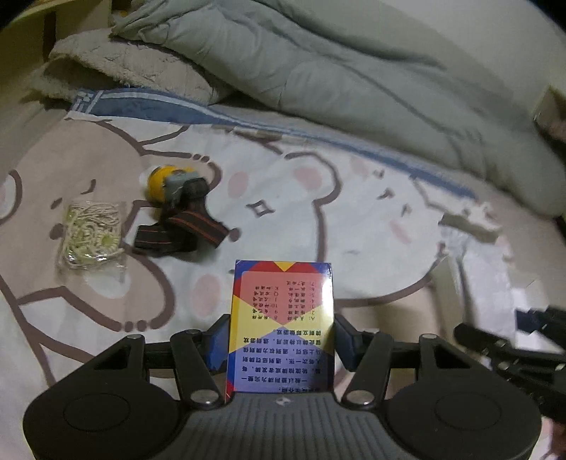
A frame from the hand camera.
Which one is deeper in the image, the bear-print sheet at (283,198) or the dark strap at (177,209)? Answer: bear-print sheet
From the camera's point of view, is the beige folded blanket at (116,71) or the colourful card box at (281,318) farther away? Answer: beige folded blanket
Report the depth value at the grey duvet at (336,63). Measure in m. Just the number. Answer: 0.541
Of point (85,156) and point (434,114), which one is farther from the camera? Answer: point (434,114)
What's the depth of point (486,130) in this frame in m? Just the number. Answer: 0.598
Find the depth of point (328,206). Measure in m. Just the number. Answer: 0.376
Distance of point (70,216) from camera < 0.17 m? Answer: no
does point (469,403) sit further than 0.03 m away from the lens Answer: yes
